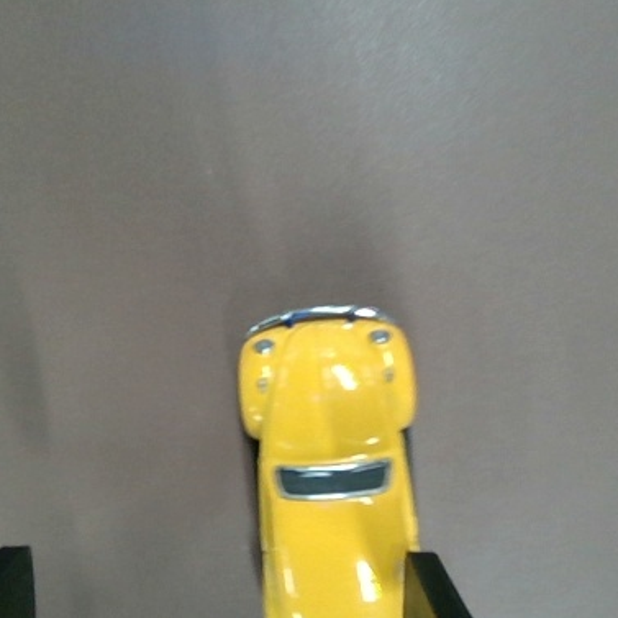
- how far is the bright yellow beetle car seen at <325, 371> off the gripper centerline, left or right? Don't use digits.
- right twenty-five millimetres
- in my own camera frame should I move up or down so I'm pointing straight at the bright yellow beetle car seen at <325, 371>
- up
